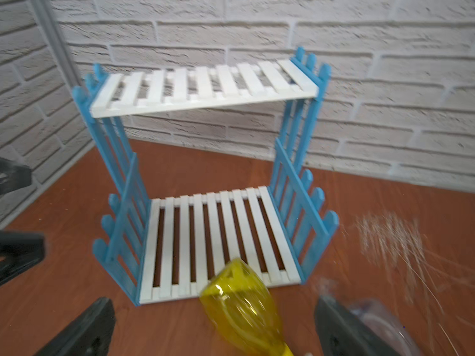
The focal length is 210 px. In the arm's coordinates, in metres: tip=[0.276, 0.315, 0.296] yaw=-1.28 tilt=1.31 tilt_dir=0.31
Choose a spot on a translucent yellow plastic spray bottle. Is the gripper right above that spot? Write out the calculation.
Translucent yellow plastic spray bottle: at (242, 310)
Going straight down, the gripper lands: below the picture
Error right in the picture ≈ 0.017 m
Error up in the picture ≈ 0.074 m
Picture right, in the arm's axes = (cos(yaw), sin(yaw)) = (cos(-1.28), sin(-1.28)) = (0.287, -0.958)
Picture up, in the arm's axes = (-sin(yaw), cos(yaw)) = (0.958, 0.287)
Move = error right · picture right + error up · picture up = 0.017 · (0.287, -0.958) + 0.074 · (0.958, 0.287) = (0.076, 0.005) m
Goal = tip + move = (0.276, 0.315) + (0.076, 0.005) = (0.352, 0.320) m
Distance to move = √(0.076² + 0.005²) = 0.076 m
Lined up (within 0.02 m)? 0.076 ≥ 0.02, so no
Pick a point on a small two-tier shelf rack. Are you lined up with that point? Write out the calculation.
Small two-tier shelf rack: at (212, 238)
Going straight down, the gripper lands: below the picture
Error right in the picture ≈ -0.033 m
Error up in the picture ≈ 0.229 m
Picture right, in the arm's axes = (cos(yaw), sin(yaw)) = (cos(-1.28), sin(-1.28)) = (0.287, -0.958)
Picture up, in the arm's axes = (-sin(yaw), cos(yaw)) = (0.958, 0.287)
Move = error right · picture right + error up · picture up = -0.033 · (0.287, -0.958) + 0.229 · (0.958, 0.287) = (0.210, 0.097) m
Goal = tip + move = (0.276, 0.315) + (0.210, 0.097) = (0.486, 0.412) m
Distance to move = √(0.210² + 0.097²) = 0.231 m
Lined up (within 0.02 m)? 0.231 ≥ 0.02, so no
